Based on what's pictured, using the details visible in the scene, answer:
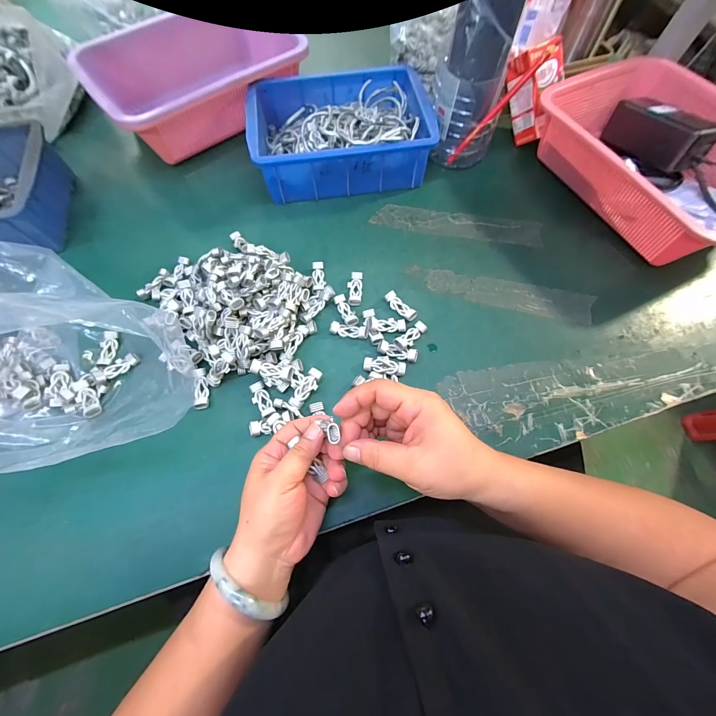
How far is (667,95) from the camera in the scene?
441mm

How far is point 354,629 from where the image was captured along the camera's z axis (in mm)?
178

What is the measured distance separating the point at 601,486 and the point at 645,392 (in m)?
0.17

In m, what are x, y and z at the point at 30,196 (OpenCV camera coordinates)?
(-0.396, -0.195, 0.379)

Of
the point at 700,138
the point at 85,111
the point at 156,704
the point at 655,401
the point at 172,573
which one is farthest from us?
the point at 85,111

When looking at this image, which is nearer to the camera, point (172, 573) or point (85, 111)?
point (172, 573)

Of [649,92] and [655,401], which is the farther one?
[649,92]

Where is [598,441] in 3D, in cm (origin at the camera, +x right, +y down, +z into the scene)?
(76.9, 26.9, 100.4)

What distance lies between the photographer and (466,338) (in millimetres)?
369

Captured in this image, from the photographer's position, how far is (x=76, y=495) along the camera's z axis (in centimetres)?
30.2

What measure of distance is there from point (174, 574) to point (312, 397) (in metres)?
0.20

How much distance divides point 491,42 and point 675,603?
56.0 cm

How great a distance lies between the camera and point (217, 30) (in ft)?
1.76

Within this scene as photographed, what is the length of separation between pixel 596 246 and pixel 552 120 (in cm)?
17.9

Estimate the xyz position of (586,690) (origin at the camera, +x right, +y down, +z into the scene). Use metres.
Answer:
(0.099, 0.143, 0.135)

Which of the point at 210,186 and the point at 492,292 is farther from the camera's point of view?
the point at 210,186

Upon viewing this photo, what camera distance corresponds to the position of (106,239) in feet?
1.43

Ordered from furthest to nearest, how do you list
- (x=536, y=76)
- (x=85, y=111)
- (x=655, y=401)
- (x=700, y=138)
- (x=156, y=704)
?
(x=85, y=111), (x=536, y=76), (x=700, y=138), (x=655, y=401), (x=156, y=704)

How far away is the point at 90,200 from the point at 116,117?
0.13 meters

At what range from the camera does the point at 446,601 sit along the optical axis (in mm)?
175

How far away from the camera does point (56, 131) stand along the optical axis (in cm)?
49.4

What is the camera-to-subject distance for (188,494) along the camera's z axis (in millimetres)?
306

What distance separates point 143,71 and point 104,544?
0.69 metres
